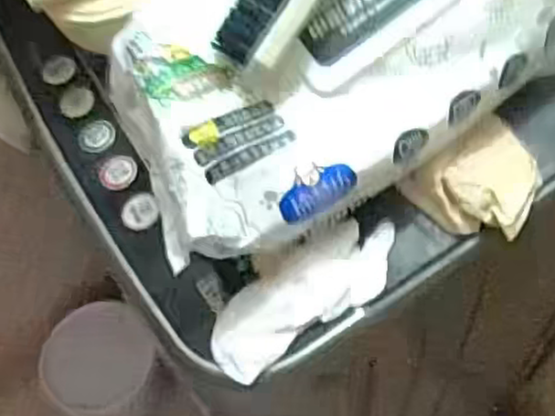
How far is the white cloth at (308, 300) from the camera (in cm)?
37.3
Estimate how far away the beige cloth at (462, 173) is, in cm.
39.0
